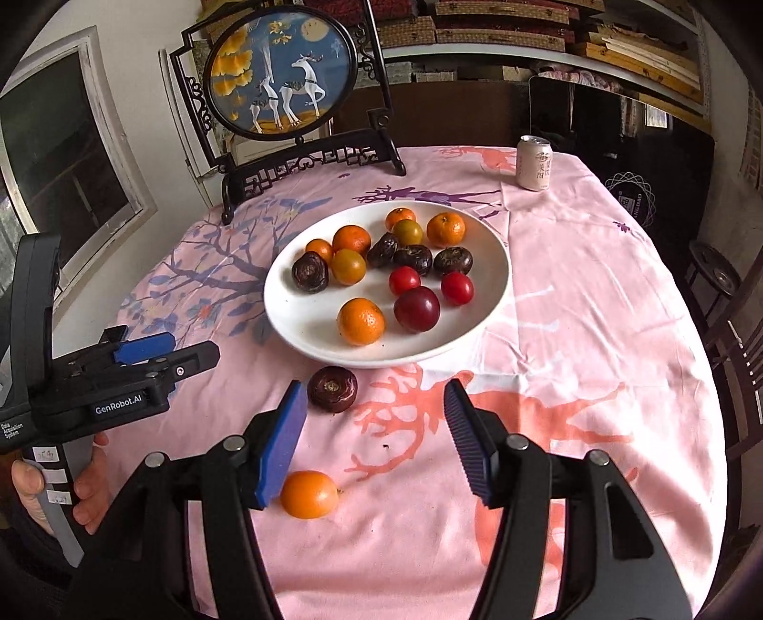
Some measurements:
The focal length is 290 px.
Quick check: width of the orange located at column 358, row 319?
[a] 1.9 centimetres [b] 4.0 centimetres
[b] 4.0 centimetres
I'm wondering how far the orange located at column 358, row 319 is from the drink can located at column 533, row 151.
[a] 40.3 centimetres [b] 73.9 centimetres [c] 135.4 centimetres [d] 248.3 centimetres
[a] 40.3 centimetres
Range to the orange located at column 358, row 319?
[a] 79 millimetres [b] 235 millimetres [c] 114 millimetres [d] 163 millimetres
[b] 235 millimetres
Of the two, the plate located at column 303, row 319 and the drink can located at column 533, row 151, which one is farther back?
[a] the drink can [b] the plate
[a] the drink can
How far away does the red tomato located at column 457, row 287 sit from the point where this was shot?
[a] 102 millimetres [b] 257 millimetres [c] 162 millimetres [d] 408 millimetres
[b] 257 millimetres
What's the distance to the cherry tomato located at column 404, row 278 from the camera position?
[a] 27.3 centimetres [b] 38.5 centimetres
[a] 27.3 centimetres
